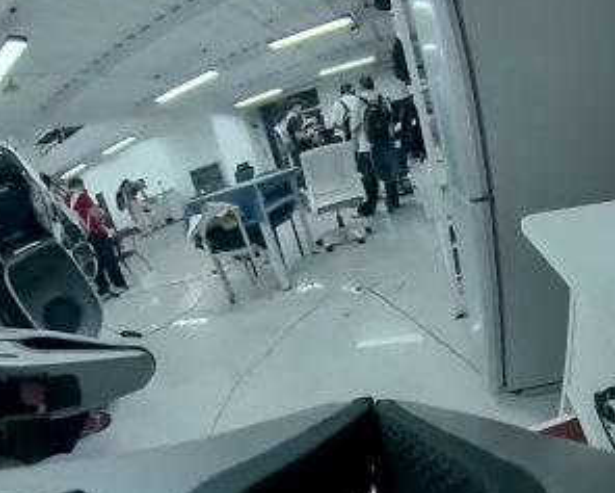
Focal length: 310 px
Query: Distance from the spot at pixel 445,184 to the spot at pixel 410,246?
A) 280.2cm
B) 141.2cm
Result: B
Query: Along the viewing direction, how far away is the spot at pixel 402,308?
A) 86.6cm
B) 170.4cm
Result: B
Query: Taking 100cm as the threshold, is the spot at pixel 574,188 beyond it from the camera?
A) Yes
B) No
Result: B
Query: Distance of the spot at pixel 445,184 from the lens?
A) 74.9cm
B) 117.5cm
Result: B
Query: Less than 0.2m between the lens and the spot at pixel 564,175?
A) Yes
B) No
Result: B
